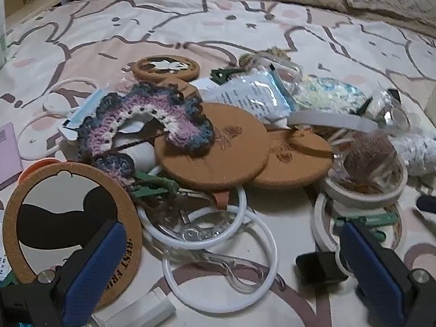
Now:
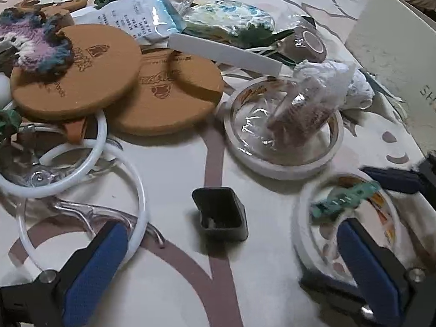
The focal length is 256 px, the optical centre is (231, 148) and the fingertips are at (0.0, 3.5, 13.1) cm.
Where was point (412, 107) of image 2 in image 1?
out of view
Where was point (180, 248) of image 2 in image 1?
[296, 291]
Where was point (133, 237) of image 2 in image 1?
[265, 283]
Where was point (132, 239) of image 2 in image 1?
[264, 284]
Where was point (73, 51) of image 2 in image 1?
[214, 131]
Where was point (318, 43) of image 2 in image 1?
[404, 119]
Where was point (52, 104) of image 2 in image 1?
[202, 177]
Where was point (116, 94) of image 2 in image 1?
[254, 173]
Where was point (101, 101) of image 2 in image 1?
[242, 178]
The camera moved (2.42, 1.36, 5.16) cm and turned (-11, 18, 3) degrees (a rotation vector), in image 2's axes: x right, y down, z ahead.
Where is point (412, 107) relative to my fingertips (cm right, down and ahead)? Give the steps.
In image 1: out of view, so can't triangulate
Depth ≈ 24.9 cm
Right of the camera ≈ 21.8 cm
Down from the camera ≈ -5.0 cm
From the fingertips = (right, down, depth) - fingertips = (21.8, -5.0, 24.9) - (0.0, 3.5, 13.1) = (21.8, -8.5, 11.8) cm
Is that point where the fingertips would close? no
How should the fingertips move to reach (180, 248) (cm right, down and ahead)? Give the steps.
In image 1: (296, 291)
Lens distortion: too large to triangulate
Depth ≈ 12.6 cm
Right of the camera ≈ -2.7 cm
Down from the camera ≈ 5.2 cm
From the fingertips = (right, down, depth) - fingertips = (-2.7, 5.2, 12.6) - (0.0, 3.5, 13.1) = (-2.7, 1.7, -0.5) cm
Is that point where the fingertips would close? maybe
